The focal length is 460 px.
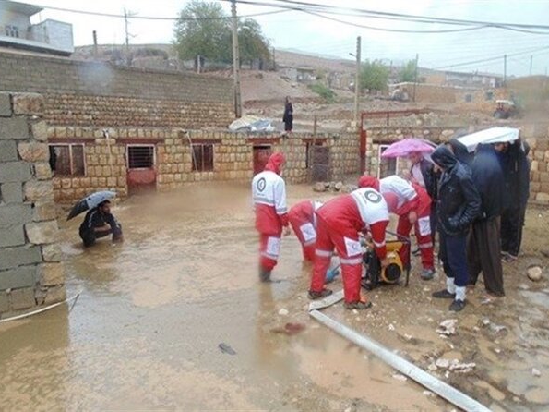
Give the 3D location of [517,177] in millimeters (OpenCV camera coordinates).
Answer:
(3544, -412, 6734)

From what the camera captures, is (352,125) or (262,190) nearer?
(262,190)

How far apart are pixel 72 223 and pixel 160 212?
7.45 ft

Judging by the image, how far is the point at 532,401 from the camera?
11.4 feet

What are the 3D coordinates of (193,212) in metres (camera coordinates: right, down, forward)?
(-2.21, 0.16, 12.43)

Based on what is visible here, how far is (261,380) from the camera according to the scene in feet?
12.5

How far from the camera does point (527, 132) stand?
11.3 m

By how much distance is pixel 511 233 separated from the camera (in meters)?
6.95

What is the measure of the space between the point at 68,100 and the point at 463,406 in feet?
57.0

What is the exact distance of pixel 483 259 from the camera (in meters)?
5.32

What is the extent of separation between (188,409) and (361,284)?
2.94 m

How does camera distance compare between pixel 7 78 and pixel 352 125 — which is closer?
pixel 7 78

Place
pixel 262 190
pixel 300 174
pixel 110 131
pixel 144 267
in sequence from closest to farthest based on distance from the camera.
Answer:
pixel 262 190, pixel 144 267, pixel 110 131, pixel 300 174

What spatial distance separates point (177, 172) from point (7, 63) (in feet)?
23.0

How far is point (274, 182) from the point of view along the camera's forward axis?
19.5ft

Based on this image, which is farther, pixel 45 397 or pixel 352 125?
pixel 352 125

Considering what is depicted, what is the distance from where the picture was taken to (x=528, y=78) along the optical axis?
11.5 m

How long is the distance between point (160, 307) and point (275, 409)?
2.52 metres

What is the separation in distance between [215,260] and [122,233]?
2855mm

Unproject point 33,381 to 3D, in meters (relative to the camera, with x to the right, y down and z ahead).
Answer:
(-2.05, 1.50, 3.87)

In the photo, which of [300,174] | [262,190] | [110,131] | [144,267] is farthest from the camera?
[300,174]

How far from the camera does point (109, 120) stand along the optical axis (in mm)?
18151

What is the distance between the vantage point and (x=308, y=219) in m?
6.32
